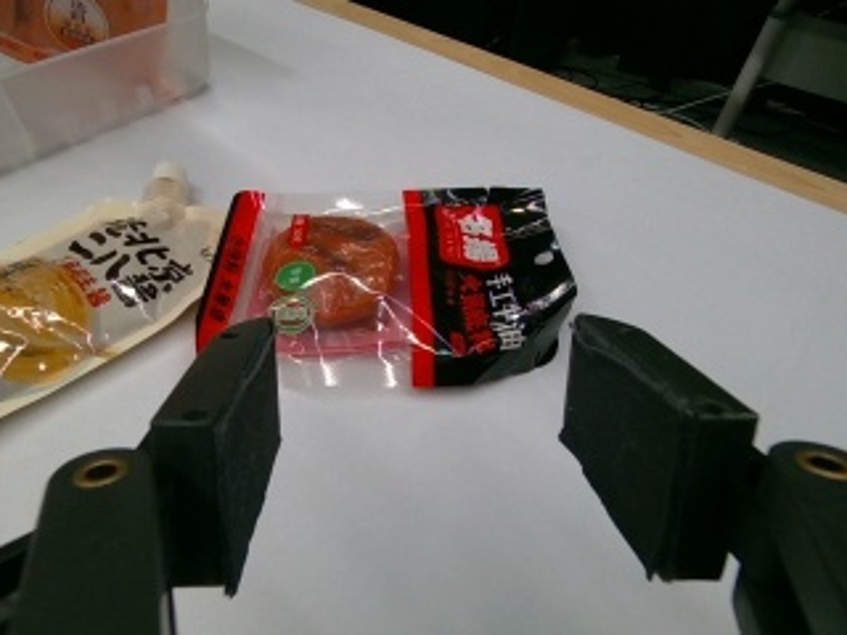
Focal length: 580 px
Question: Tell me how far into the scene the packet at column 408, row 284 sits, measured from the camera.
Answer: Depth: 240 mm.

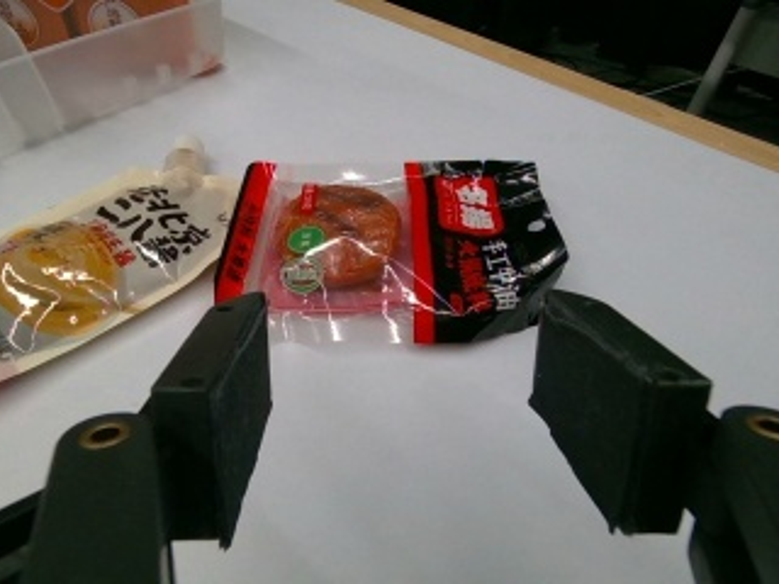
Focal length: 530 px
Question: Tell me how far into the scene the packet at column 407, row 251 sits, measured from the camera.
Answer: Depth: 236 mm.

